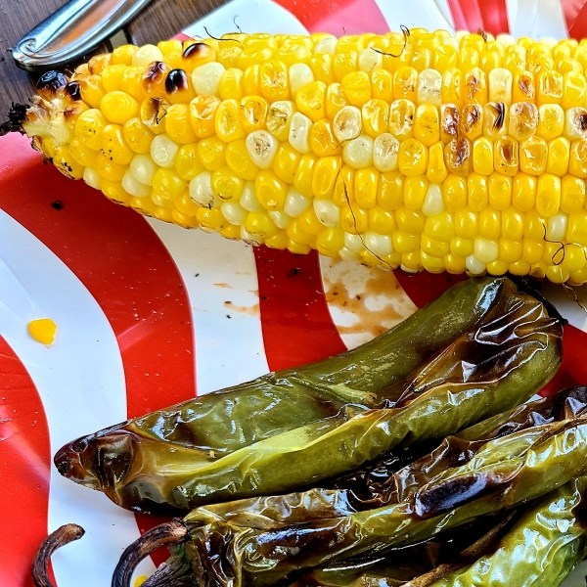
- the white corn kernel at pixel column 300, row 132 camera range (millimetres): 211
- nearest pick (the roasted green chili pepper at pixel column 333, row 431, the point at column 256, row 284): roasted green chili pepper at pixel column 333, row 431
- measured depth of the charred corn kernel at pixel column 548, row 195 (millimetres): 208
- distance between the white corn kernel at pixel column 300, row 132 and the charred corn kernel at pixel column 548, row 195 (millimetres): 51
- camera range to the yellow corn kernel at pixel column 304, row 174 (millimetres): 213
- farther from lens, the point at column 162, row 398 or the point at column 533, row 492: point at column 162, row 398
